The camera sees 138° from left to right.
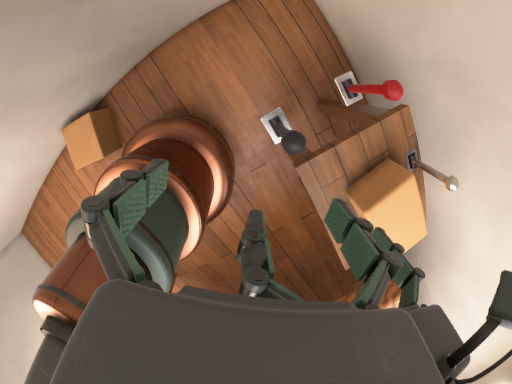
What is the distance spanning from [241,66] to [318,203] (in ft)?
2.269

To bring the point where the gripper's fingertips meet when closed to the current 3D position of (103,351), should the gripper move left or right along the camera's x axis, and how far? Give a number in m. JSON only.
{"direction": "left", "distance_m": 0.023}

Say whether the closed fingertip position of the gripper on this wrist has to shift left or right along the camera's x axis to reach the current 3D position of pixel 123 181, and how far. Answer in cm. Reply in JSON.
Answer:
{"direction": "left", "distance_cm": 7.8}

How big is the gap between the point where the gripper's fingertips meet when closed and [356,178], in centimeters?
34.1

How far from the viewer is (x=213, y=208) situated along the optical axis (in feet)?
2.850

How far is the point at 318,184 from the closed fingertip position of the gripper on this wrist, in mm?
293

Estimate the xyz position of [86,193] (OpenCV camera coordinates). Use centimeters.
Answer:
(-103.9, 0.9, 101.9)

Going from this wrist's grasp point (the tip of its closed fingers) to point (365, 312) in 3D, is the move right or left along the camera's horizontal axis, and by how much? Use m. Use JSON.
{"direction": "right", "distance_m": 0.035}

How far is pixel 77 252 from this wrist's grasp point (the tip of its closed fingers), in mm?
356

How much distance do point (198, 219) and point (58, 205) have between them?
131.8cm

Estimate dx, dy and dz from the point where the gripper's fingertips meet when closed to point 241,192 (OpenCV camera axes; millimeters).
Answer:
(-69, 2, 893)

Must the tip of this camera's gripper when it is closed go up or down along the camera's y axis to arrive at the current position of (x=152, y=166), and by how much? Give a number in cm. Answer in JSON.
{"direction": "up", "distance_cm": 1.9}

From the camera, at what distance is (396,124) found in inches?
14.78

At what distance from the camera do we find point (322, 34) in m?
0.738

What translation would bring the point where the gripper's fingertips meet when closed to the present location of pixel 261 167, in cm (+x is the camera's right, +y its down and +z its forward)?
(3.0, -11.7, 84.0)

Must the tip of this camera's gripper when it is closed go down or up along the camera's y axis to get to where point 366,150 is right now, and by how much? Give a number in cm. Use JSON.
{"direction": "up", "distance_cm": 8.8}

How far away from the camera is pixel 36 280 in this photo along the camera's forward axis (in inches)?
43.65

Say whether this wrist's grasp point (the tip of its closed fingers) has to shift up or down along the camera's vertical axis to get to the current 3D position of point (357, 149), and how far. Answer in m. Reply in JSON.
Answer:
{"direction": "up", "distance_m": 0.088}

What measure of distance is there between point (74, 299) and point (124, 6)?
0.684 m

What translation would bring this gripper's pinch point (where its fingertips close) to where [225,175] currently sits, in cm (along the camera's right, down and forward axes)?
(-11.4, -6.4, 64.6)
